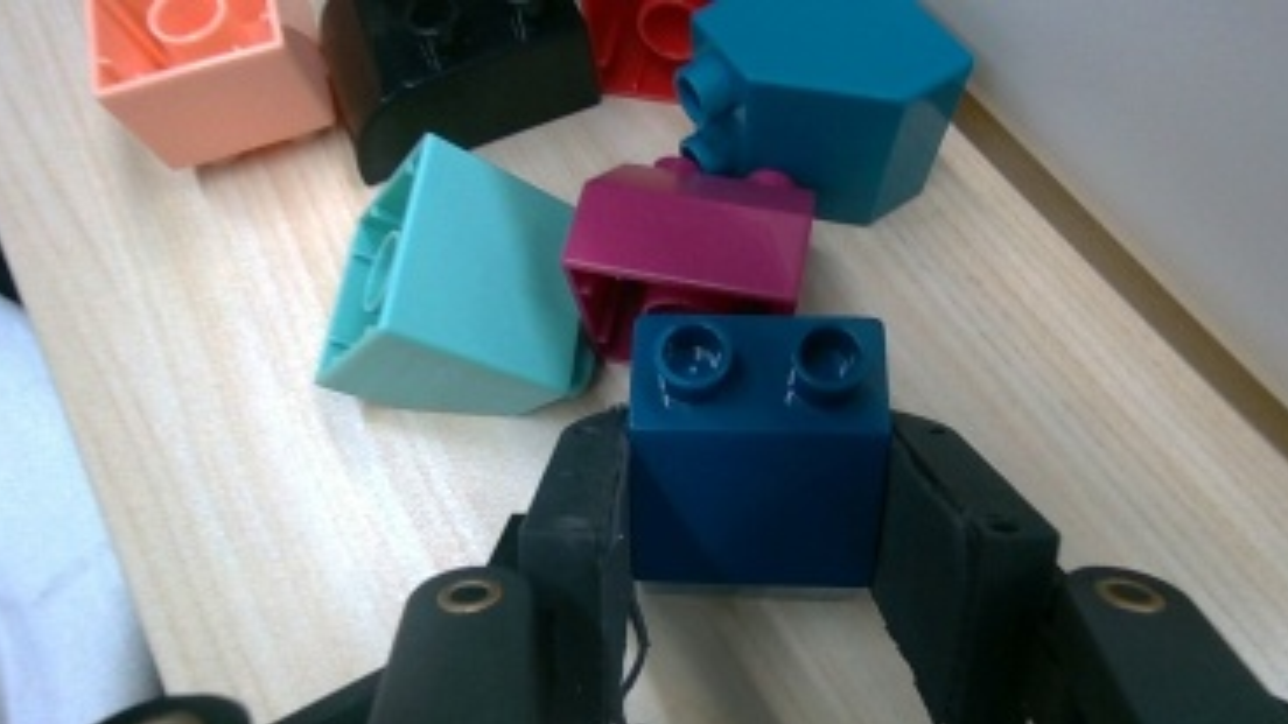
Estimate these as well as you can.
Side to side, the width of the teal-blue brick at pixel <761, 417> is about 27 mm.
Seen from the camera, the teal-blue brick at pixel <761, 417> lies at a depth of 81 mm.
